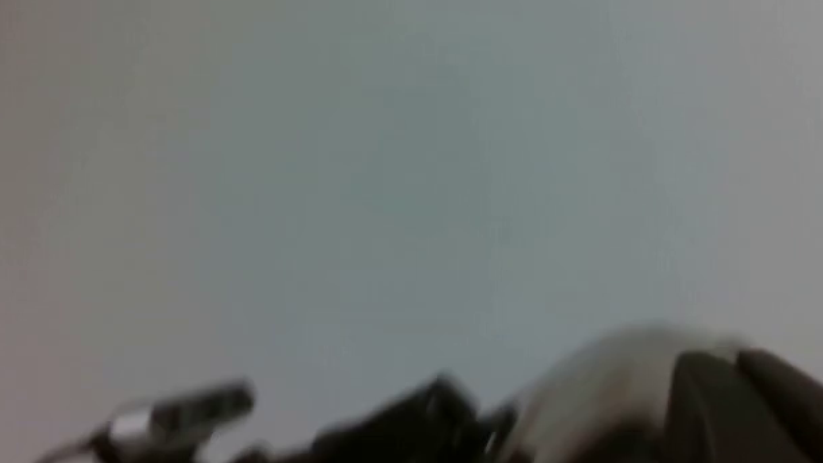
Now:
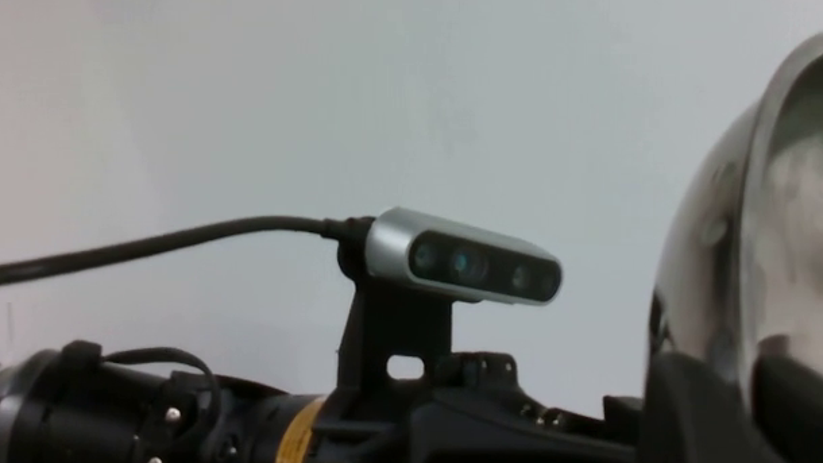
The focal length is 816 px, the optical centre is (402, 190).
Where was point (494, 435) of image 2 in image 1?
moved
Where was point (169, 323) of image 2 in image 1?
out of view
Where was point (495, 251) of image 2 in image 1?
moved
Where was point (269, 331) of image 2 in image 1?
out of view
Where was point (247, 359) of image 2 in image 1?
out of view
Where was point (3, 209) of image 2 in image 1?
out of view
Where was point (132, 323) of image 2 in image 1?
out of view
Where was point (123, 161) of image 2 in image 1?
out of view
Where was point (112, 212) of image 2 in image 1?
out of view
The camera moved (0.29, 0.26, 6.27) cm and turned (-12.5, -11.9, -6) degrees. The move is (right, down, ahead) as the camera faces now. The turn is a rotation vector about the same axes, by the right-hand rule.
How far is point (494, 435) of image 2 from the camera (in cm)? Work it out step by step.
Same point in image 1: it moved, so can't triangulate
Estimated depth ≈ 19.6 cm
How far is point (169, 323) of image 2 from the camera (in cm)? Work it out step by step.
Same point in image 1: out of view, so can't triangulate
Estimated depth ≈ 79.0 cm
